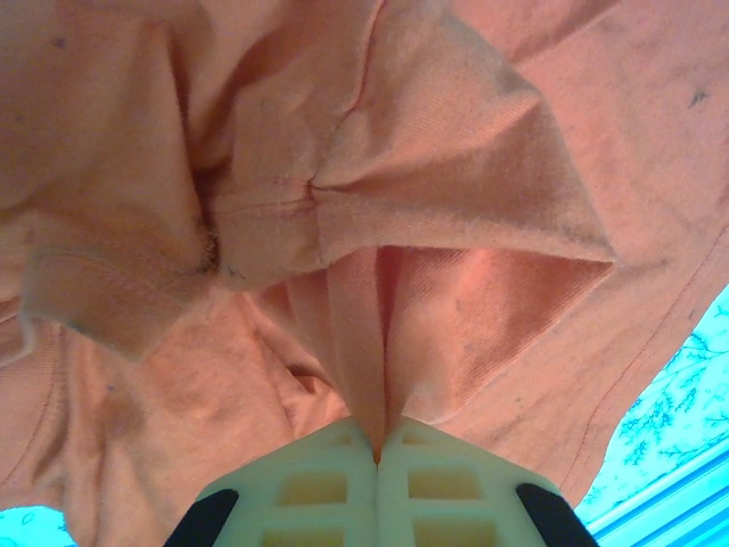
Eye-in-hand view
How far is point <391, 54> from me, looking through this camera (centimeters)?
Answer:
10.2 cm
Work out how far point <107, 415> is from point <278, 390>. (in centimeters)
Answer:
6.1 cm
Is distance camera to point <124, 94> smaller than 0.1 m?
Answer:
Nope
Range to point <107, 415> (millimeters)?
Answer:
157 mm
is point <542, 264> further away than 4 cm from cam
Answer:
Yep
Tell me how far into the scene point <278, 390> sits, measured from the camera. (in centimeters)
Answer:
17.0 cm
